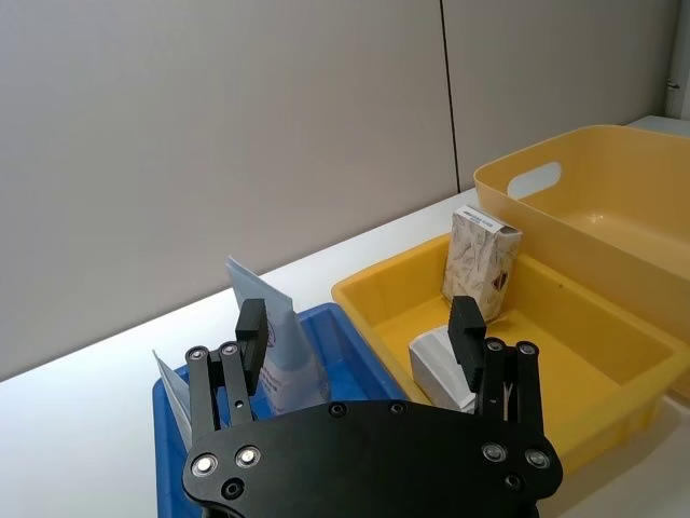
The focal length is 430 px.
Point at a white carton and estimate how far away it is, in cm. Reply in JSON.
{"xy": [482, 250], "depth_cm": 40.2}
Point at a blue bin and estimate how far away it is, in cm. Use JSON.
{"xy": [329, 329], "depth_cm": 41.4}
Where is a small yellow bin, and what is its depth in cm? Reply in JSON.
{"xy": [607, 364], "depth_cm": 35.5}
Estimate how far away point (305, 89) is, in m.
0.529
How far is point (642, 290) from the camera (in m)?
0.309
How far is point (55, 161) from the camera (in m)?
0.444
